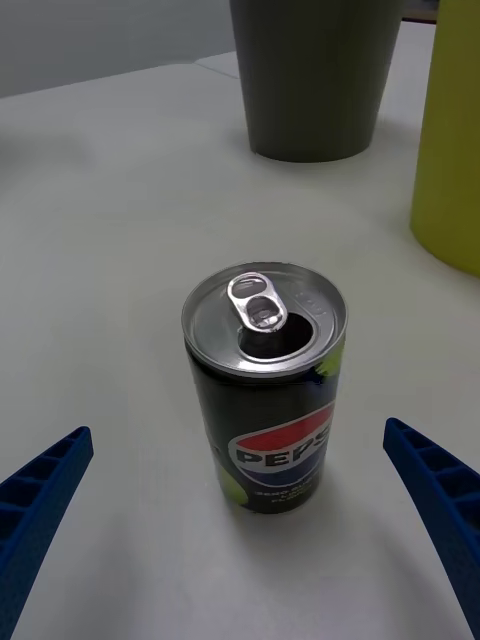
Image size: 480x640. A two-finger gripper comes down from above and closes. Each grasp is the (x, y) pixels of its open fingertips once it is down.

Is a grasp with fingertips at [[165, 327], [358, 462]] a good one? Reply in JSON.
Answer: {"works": true}

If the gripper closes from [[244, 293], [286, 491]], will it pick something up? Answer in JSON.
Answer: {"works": true}

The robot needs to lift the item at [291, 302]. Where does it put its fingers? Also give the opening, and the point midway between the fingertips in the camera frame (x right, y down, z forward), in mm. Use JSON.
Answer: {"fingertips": [[161, 368], [369, 372]], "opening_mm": 74, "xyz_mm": [10, 17, 140]}

